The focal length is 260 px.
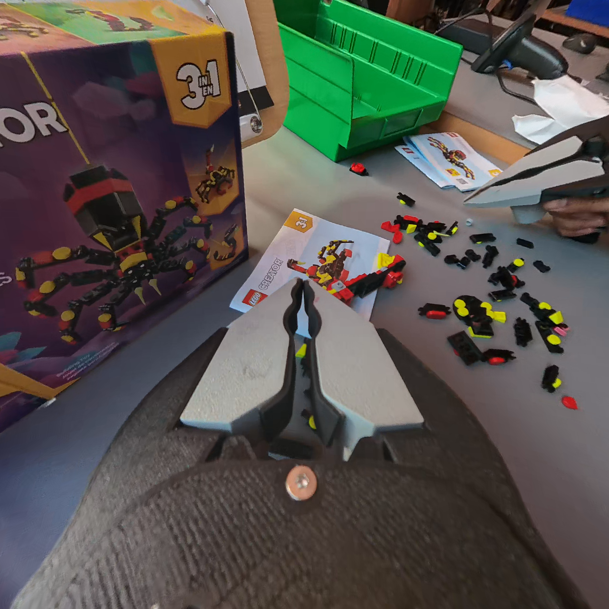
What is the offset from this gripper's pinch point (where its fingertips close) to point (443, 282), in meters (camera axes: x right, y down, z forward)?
(0.130, -0.006, 0.086)

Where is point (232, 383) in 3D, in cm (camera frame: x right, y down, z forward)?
(-2.1, 2.3, 7.4)

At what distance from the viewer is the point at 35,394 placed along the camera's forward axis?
0.14 metres

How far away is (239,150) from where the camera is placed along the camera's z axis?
14.7cm

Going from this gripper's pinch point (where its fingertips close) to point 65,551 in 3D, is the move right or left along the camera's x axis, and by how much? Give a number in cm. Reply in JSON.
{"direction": "left", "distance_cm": 4.1}

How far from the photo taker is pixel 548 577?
42 millimetres

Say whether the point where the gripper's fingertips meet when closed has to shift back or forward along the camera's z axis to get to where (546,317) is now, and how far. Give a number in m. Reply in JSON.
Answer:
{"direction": "forward", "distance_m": 0.070}

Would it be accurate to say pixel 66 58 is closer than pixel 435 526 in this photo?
No

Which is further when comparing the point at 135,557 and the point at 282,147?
the point at 282,147

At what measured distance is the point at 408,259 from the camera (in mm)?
248

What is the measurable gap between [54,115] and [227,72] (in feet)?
0.24

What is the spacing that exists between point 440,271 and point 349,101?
0.650ft

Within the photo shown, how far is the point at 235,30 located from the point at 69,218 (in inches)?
8.03

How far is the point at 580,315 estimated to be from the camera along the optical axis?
0.23 m

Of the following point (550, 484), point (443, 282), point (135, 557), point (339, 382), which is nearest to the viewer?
point (135, 557)

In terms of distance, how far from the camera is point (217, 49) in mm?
107

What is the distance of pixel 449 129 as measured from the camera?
414 millimetres

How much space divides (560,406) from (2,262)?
32.1 centimetres

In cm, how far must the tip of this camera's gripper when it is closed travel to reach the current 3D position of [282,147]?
26.5

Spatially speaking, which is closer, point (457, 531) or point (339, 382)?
point (457, 531)

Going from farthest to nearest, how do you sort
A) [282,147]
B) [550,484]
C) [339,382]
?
1. [282,147]
2. [550,484]
3. [339,382]

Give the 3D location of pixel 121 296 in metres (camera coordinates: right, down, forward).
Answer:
(-0.101, -0.005, 0.141)

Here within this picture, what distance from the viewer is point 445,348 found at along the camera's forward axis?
19.9 cm

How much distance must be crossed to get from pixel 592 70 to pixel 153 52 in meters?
1.18

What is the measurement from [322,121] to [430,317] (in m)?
0.26

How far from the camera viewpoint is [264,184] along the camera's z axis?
286 millimetres

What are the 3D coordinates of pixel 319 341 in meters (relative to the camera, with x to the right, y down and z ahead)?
(0.005, 0.013, 0.090)
